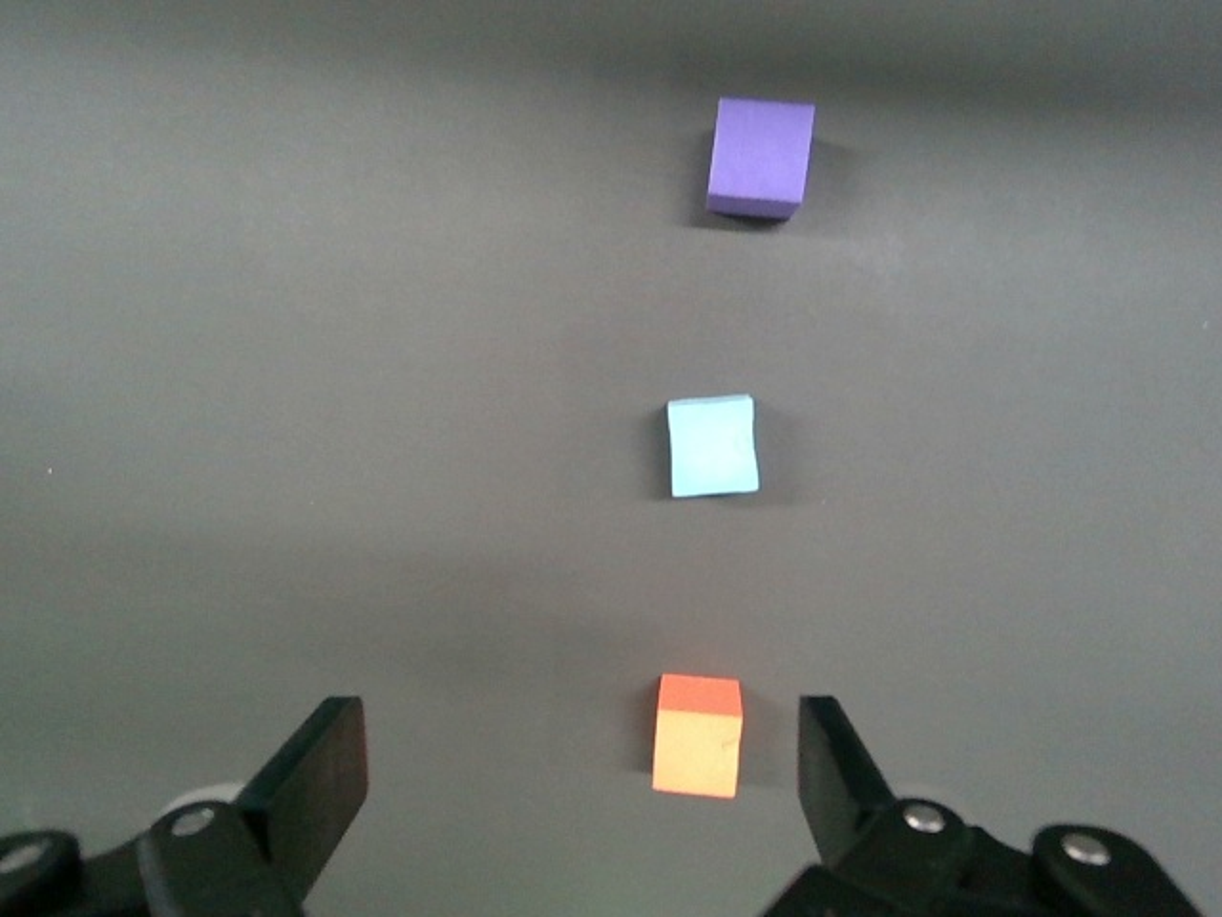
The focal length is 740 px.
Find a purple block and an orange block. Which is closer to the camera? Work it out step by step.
Purple block: at (760, 142), depth ≈ 47.2 cm
Orange block: at (697, 736), depth ≈ 53.2 cm
Depths: 47.2 < 53.2
Closer: purple block
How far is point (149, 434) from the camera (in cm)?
60.2
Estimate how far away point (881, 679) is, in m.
0.566
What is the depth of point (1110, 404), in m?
0.523
